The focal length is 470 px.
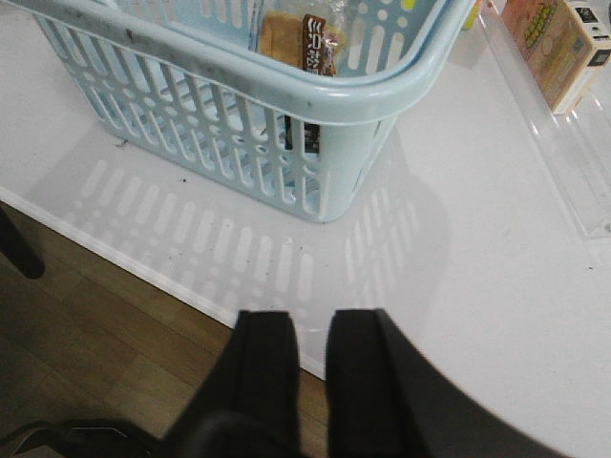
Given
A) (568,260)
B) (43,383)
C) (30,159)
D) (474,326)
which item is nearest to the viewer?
(474,326)

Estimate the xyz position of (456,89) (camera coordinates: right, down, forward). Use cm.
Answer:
(16.4, -13.7, 50.2)

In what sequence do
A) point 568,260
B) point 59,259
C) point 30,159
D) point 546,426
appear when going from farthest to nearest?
point 59,259 > point 30,159 > point 568,260 > point 546,426

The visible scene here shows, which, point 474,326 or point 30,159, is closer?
point 474,326

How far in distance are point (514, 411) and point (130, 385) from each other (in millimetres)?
930

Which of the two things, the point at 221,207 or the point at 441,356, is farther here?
the point at 221,207

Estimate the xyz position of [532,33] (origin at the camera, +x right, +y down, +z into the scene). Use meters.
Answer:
(0.239, -0.192, 0.494)

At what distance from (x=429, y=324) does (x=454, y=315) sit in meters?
0.02

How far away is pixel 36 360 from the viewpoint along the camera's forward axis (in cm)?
108.1

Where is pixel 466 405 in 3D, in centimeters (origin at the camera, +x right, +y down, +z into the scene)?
(2.7, 3.0, 7.7)

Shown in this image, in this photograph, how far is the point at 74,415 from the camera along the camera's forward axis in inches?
40.29

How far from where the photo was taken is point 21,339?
1.10 meters

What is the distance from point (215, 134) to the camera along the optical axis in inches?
13.66

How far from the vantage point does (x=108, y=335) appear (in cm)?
111.3

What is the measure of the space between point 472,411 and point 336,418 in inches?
0.86

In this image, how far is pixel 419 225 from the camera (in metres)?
0.41

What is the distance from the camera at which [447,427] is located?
0.228 feet

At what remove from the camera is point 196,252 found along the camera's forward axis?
39.4cm

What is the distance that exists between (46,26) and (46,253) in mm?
1039

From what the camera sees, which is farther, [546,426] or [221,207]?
[221,207]

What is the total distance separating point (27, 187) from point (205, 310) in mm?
205

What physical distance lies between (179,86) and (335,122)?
0.451 ft

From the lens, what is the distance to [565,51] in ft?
1.46
